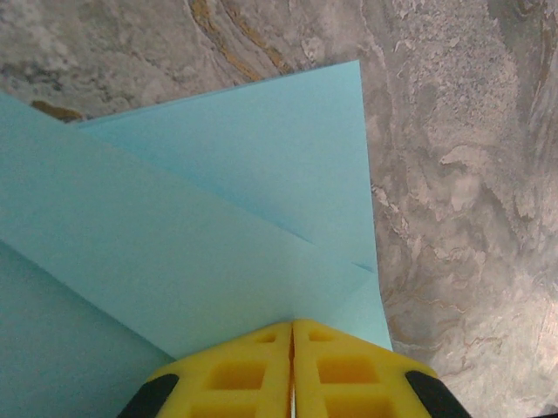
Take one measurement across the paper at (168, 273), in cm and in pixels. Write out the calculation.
Real span ≈ 3.1 cm
Edge pixels: (139, 333), (209, 192)
Span in the image = √((209 − 139)² + (333 − 192)²) = 157 px
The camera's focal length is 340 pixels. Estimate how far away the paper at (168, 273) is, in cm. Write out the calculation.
Depth = focal length × real span ÷ span in the image = 340 × 3.1 ÷ 157 = 6.7 cm
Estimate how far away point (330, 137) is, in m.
0.088
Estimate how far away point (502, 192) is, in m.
0.164
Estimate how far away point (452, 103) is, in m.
0.120
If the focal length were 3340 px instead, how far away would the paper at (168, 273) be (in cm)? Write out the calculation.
Depth = focal length × real span ÷ span in the image = 3340 × 3.1 ÷ 157 = 65.9 cm
